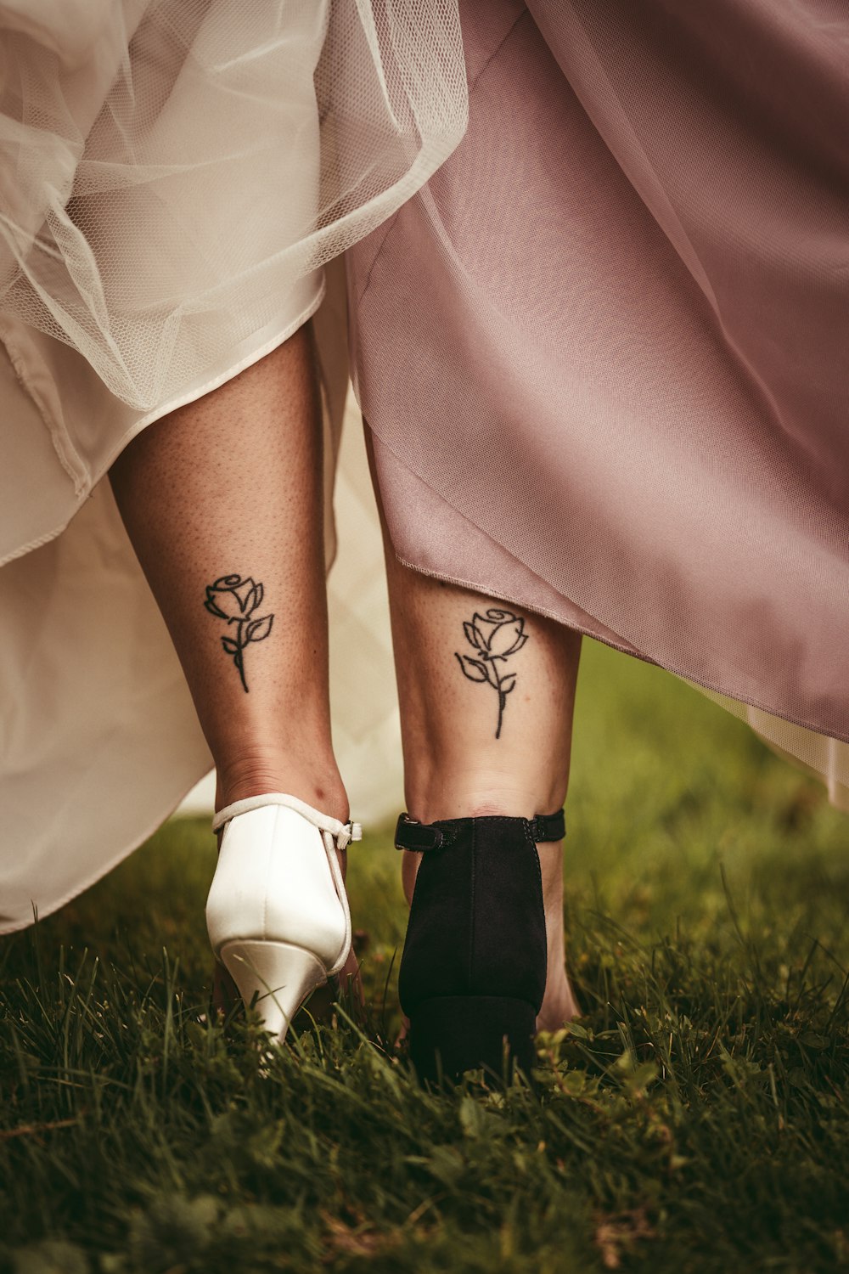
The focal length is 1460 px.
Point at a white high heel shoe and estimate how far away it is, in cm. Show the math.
Position in the image: (280, 902)
Edges: (278, 1042), (280, 792)
Apparent size = √((280 − 278)² + (1042 − 792)²) = 250 px
Real size ≈ 11.8 cm
Depth = focal length × real size / apparent size = 1460 × 11.8 / 250 = 68.9 cm
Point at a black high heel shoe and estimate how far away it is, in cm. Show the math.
Position in the image: (474, 943)
Edges: (456, 1078), (484, 818)
Apparent size = √((484 − 456)² + (1078 − 818)²) = 262 px
Real size ≈ 12.3 cm
Depth = focal length × real size / apparent size = 1460 × 12.3 / 262 = 68.5 cm
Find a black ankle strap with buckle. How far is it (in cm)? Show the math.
Position in the image: (454, 825)
Edges: (395, 835), (565, 825)
Apparent size = √((565 − 395)² + (835 − 825)²) = 170 px
Real size ≈ 8.5 cm
Depth = focal length × real size / apparent size = 1460 × 8.5 / 170 = 73.0 cm
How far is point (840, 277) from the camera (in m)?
0.745
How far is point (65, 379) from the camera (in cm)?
78.8
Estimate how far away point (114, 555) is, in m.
0.930
